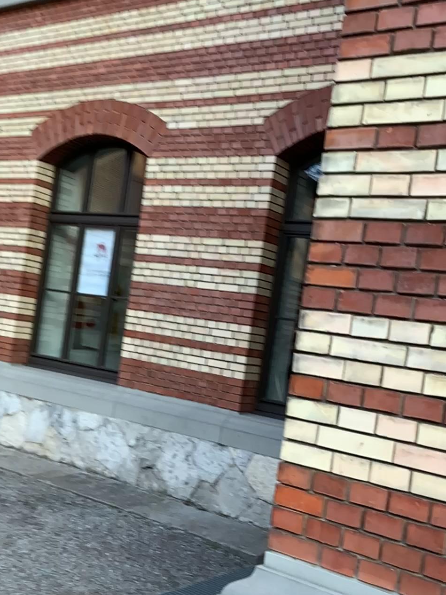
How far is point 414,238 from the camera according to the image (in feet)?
7.04

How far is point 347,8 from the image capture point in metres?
2.38

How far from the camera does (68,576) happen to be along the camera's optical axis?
467 centimetres

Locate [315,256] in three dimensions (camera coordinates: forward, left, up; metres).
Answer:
(2.30, -0.28, 0.13)

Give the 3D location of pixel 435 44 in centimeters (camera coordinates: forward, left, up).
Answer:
(219, -61, 73)

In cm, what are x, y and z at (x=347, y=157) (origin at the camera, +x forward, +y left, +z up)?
(230, -38, 43)

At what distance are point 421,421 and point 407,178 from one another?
70cm

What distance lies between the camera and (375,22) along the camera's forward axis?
2.32 m

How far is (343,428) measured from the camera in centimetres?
220

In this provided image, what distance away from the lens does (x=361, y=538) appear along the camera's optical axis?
212cm

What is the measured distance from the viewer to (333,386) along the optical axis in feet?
7.34

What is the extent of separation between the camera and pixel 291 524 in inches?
89.8

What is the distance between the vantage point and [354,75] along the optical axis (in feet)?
7.65
